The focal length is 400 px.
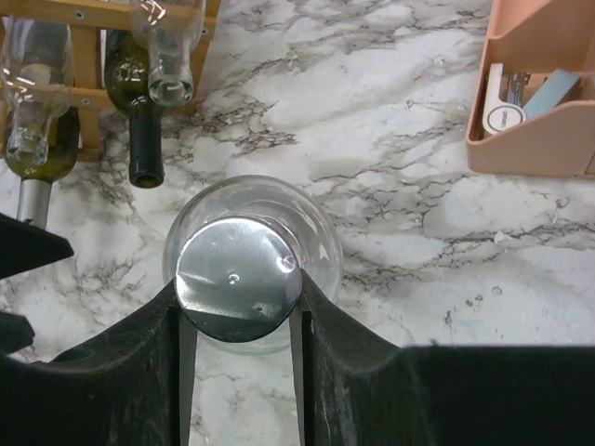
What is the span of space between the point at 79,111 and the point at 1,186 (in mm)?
271

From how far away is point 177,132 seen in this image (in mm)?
456

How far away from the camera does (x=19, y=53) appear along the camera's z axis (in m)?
0.340

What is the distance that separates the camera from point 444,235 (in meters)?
0.303

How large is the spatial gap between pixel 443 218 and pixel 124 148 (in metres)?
0.383

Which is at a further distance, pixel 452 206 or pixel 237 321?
pixel 452 206

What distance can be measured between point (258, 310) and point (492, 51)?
0.944 ft

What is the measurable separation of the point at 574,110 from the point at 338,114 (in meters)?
0.193

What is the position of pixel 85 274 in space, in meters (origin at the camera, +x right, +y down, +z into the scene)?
(-0.243, 0.059, 0.442)

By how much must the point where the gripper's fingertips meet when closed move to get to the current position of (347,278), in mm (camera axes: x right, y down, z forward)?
(57, 24, 174)

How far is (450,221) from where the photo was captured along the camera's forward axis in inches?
12.01

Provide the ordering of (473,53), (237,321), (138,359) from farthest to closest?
(473,53)
(237,321)
(138,359)

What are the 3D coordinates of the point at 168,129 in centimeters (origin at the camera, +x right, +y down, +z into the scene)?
(-15.2, -11.0, 46.3)

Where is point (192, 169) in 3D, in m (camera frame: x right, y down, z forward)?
(-0.113, -0.057, 0.426)

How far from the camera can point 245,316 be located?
0.323 feet

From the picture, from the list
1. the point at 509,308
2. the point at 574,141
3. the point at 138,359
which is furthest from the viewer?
the point at 509,308

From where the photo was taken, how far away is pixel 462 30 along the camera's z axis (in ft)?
1.157

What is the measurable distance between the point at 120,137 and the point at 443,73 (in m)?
0.379

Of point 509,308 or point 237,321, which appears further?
point 509,308

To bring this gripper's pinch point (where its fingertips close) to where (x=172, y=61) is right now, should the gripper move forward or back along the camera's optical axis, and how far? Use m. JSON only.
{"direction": "forward", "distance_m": 0.122}

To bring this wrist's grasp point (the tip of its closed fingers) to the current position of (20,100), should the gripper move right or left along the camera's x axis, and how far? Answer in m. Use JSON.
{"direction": "left", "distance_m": 0.220}

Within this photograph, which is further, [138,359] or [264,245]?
[264,245]

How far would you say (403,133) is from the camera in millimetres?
343

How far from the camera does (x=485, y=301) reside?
0.279m

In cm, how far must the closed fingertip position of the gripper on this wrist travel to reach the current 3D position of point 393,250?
19.0

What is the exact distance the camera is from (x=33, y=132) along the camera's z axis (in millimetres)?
322
